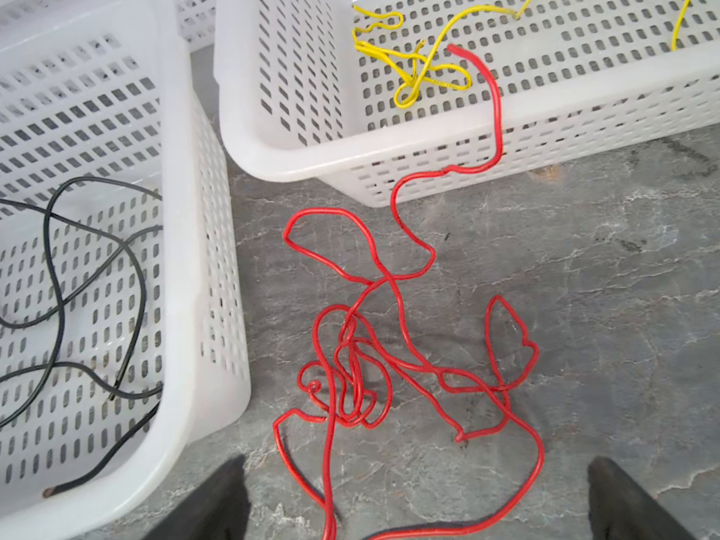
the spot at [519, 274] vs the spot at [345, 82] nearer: The spot at [519, 274]
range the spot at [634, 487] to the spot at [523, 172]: 195 millimeters
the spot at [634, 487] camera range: 74 millimeters
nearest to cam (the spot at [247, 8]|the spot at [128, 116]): The spot at [247, 8]
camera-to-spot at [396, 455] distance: 215 millimeters
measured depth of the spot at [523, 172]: 234 millimeters
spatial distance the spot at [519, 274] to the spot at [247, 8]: 204 millimeters
